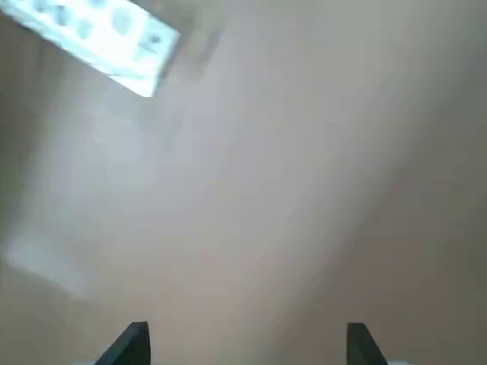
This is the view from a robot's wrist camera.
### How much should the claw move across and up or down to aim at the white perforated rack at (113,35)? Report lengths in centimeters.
left by 17.0 centimetres / up by 22.6 centimetres

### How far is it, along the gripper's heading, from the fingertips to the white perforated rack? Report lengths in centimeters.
25.0 centimetres

